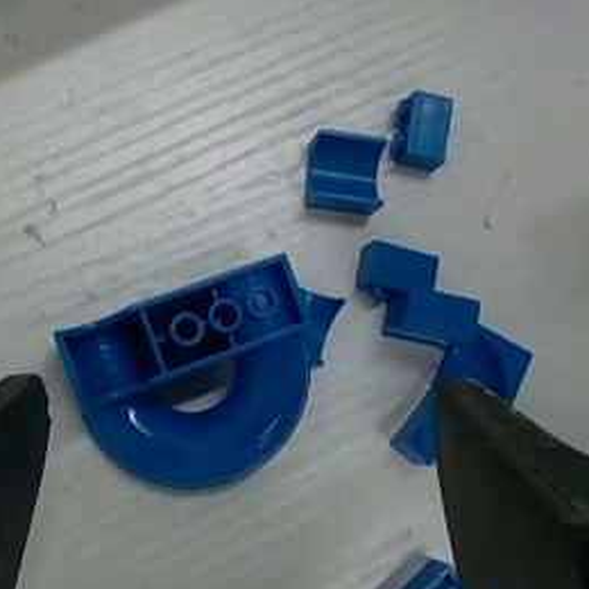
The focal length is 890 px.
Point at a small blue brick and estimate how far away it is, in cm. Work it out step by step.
Position in the image: (424, 116)
Endpoints: (416, 169), (427, 93)
Apparent span = sqrt((427 - 416)**2 + (169 - 93)**2) = 77 px
True span ~ 1.8 cm
Depth = focal length * true span / apparent span = 890 * 1.8 / 77 = 20.8 cm
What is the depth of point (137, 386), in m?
0.172
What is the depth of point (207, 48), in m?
0.202
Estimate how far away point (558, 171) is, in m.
0.217
